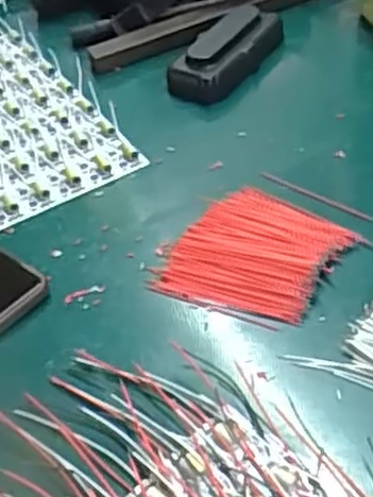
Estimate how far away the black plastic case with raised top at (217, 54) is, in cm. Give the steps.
Endpoints: (177, 99), (274, 13)
Physical span ≈ 10.1 cm
Span in pixels = √((274 - 177)² + (99 - 13)²) = 130 px
Focal length ≈ 740 px
Depth = focal length · physical span / span in pixels = 740 · 10.1 / 130 = 57.5 cm
